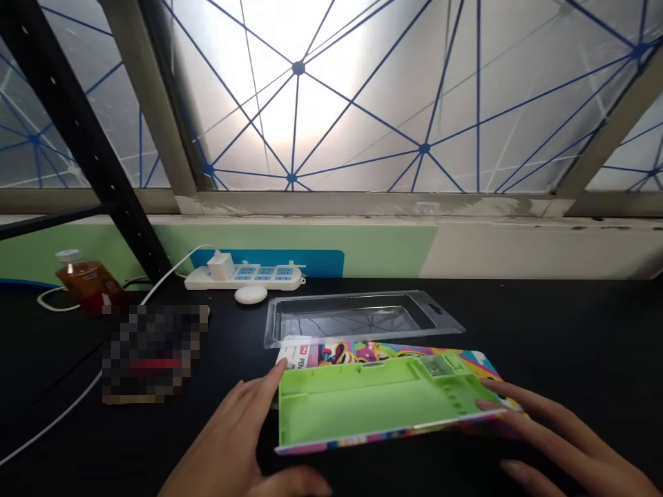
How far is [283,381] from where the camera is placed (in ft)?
0.834

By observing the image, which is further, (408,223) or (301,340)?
(408,223)

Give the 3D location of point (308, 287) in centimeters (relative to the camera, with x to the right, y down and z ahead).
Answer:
(-5.2, 11.2, 47.2)

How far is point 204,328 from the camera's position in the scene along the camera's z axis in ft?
1.165

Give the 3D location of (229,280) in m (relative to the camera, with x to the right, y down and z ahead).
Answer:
(-0.210, 0.086, 0.431)

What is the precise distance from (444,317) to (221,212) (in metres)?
0.510

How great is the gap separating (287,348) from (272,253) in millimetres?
255

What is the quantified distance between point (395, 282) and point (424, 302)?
0.155 m

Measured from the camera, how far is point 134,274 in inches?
19.54

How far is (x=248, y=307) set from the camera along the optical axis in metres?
0.407

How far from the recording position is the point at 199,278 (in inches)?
16.82

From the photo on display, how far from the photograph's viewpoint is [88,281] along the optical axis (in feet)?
1.196

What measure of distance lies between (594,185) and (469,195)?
296mm

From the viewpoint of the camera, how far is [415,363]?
0.958ft

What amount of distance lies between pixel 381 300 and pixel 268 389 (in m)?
0.263

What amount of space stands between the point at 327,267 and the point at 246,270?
18.2cm

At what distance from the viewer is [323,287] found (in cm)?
48.1

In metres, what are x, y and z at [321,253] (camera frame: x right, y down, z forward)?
(-0.025, 0.015, 0.492)

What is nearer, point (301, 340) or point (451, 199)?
point (301, 340)

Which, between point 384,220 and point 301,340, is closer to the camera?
point 301,340

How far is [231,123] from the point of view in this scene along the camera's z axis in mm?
377
